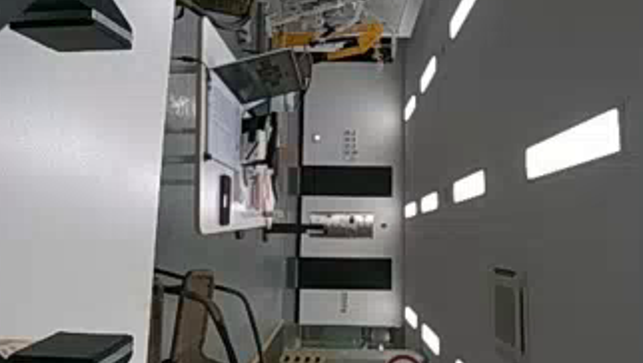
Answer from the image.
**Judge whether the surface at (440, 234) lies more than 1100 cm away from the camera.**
No

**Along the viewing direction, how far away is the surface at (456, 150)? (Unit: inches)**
It's about 234.5 in away.

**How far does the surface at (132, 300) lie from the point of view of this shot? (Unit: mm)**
Estimated at 562 mm.

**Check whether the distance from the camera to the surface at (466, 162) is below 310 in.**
Yes

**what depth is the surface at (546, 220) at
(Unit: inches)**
Close to 132.0 in.

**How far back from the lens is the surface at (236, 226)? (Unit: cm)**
That's 151.6 cm.

